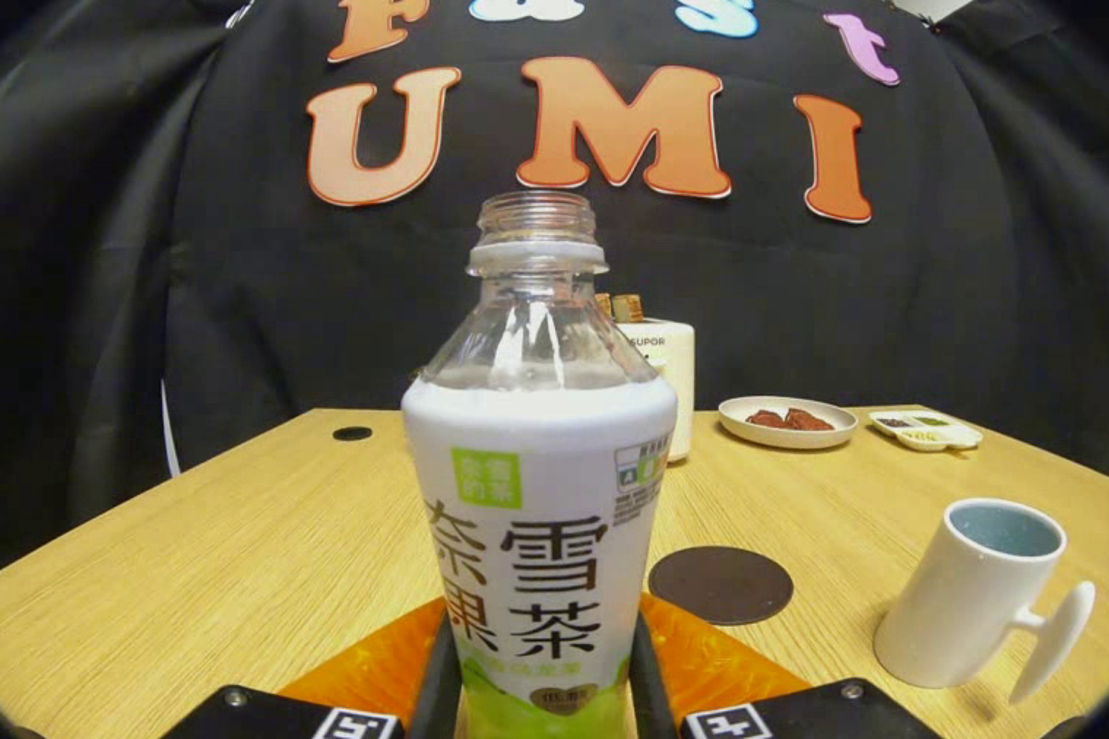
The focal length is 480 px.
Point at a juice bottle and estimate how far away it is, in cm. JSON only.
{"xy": [538, 497], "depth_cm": 8.1}
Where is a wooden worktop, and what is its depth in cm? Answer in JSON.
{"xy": [212, 568], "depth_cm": 24.1}
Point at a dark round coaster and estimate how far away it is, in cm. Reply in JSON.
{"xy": [721, 584], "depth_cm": 24.2}
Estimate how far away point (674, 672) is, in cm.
9.1
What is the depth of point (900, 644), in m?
0.139
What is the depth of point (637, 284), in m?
0.698
